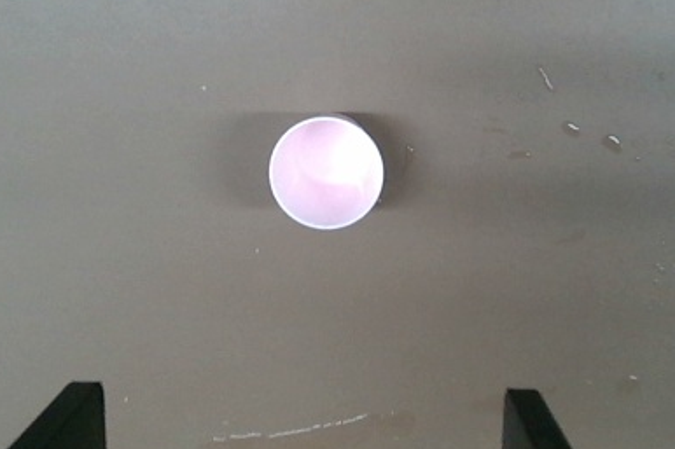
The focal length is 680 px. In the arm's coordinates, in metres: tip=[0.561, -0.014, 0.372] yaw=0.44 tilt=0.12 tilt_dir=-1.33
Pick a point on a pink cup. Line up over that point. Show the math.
Pink cup: at (326, 163)
Spot straight below the gripper: (345, 154)
Offset right in the image ≈ -0.015 m
Offset up in the image ≈ -0.007 m
Image right, in the arm's axes = (cos(yaw), sin(yaw)) = (cos(0.44), sin(0.44)) = (0.905, 0.426)
Image up, in the arm's axes = (-sin(yaw), cos(yaw)) = (-0.426, 0.905)
Move = offset right × image right + offset up × image up = -0.015 × (0.905, 0.426) + (-0.007) × (-0.426, 0.905) = (-0.011, -0.013) m
Goal = tip + move = (0.561, -0.014) + (-0.011, -0.013) = (0.550, -0.027) m
Length of the move = √((-0.011)² + (-0.013)²) = 0.017 m
Lined up already (within 0.02 m)? 0.017 < 0.02, so yes
